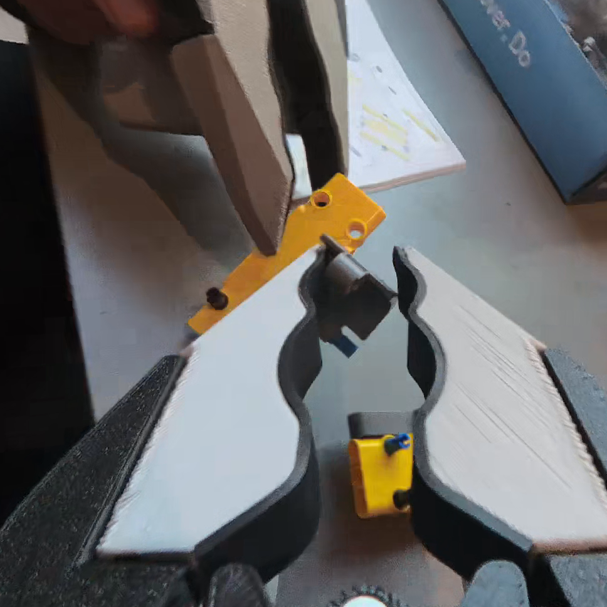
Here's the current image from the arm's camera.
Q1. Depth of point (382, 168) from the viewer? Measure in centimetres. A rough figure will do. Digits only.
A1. 24

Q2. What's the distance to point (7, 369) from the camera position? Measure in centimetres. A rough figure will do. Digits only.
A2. 35

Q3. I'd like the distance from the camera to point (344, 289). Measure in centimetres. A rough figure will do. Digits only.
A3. 14

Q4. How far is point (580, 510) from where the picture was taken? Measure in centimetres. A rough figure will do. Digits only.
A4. 6

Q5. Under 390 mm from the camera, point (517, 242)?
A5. Yep

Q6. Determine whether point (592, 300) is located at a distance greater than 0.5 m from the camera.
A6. Nope

